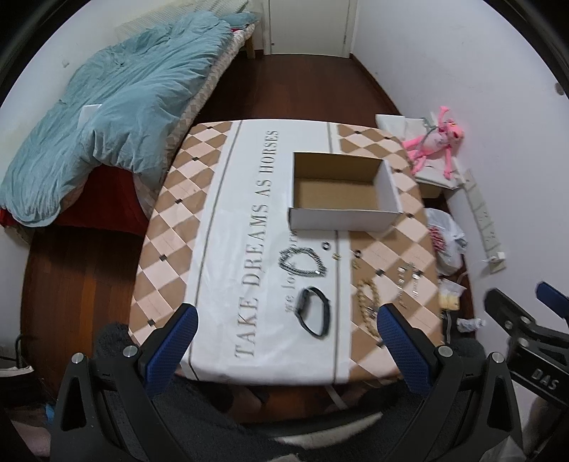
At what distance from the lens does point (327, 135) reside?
47.8cm

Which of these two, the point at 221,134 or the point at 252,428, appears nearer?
the point at 252,428

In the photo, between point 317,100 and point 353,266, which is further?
point 317,100

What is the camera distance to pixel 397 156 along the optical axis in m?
0.453

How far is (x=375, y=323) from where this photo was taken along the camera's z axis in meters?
0.310

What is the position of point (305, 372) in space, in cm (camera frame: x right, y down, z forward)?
(2.9, 19.4, 28.2)

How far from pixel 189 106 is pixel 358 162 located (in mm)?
567

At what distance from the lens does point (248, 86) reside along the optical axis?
4.494 feet

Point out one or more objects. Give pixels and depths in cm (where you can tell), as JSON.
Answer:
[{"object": "beaded bracelet", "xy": [370, 298]}, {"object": "small black ring", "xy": [325, 245]}, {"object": "table", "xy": [213, 221], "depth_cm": 38.1}, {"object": "open cardboard box", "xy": [343, 213], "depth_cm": 31.6}, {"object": "black band", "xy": [315, 312]}, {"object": "silver chain bracelet", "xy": [302, 263]}]

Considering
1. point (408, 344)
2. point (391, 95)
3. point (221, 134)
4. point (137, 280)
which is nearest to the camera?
point (408, 344)

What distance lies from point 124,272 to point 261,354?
0.867 m

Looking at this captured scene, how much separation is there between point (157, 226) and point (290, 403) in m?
0.671

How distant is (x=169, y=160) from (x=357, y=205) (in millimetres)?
497

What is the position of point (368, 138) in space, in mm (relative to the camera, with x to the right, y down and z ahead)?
(209, -260, 478)

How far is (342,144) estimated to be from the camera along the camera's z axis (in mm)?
464

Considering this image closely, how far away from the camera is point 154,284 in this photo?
1.088 ft

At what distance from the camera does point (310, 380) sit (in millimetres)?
279

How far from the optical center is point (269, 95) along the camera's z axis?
1302 mm
